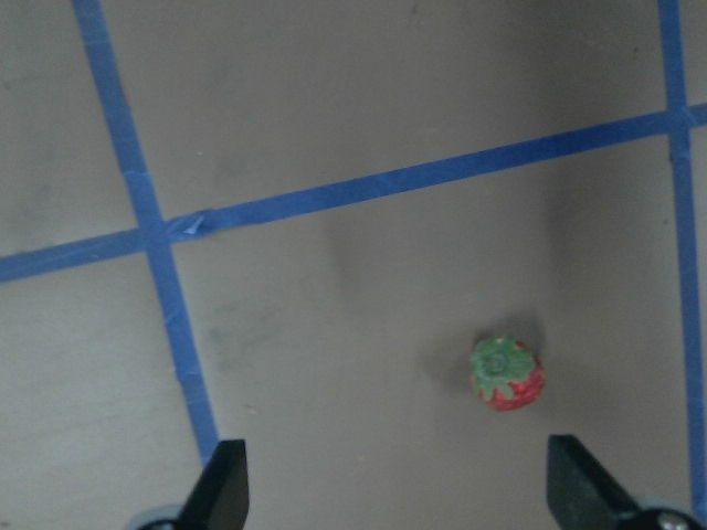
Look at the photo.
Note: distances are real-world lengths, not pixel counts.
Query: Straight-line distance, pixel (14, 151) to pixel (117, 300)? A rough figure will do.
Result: 0.07 m
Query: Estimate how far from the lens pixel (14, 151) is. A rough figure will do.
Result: 0.20 m
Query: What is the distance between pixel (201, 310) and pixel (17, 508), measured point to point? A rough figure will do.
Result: 0.12 m
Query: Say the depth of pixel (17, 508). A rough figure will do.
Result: 0.22 m
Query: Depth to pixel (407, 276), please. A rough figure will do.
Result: 0.23 m
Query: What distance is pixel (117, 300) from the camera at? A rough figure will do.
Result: 0.21 m
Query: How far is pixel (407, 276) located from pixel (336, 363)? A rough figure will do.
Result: 0.05 m
